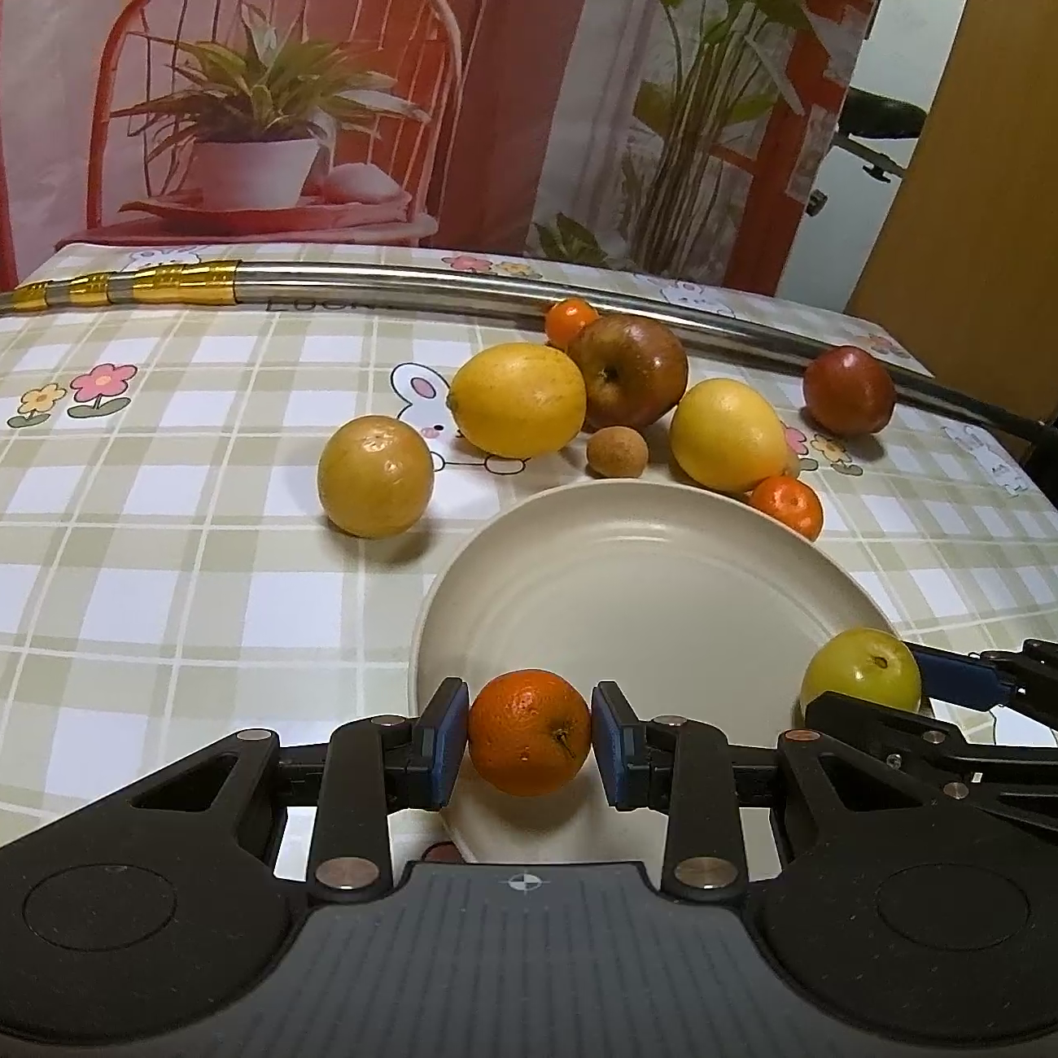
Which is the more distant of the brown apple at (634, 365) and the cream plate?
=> brown apple
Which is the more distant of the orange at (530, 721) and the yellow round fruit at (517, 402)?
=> yellow round fruit
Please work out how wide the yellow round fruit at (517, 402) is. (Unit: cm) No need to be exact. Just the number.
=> 6
